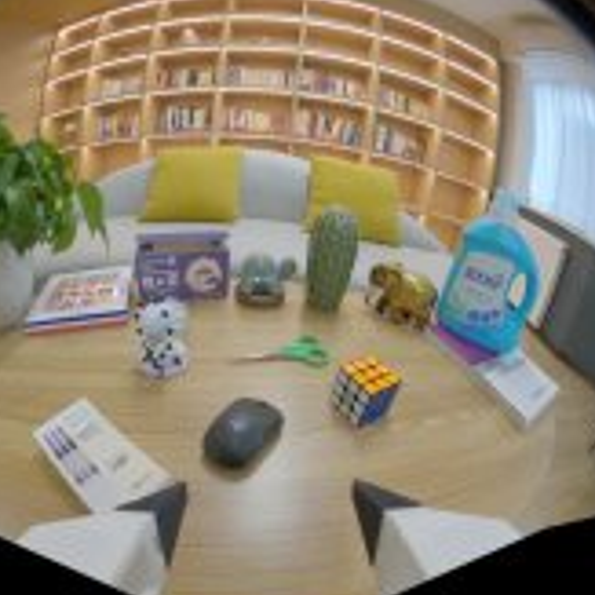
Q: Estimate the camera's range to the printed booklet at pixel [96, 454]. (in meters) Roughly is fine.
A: 0.22
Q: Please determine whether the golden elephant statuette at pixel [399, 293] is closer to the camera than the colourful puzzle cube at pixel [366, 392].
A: no
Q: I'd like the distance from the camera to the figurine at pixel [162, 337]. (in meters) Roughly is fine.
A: 0.33
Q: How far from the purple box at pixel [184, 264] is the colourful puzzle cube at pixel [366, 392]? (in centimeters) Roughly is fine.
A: 36
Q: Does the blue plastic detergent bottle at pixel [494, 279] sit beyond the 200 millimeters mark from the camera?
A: yes
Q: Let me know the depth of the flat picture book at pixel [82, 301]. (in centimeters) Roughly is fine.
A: 44
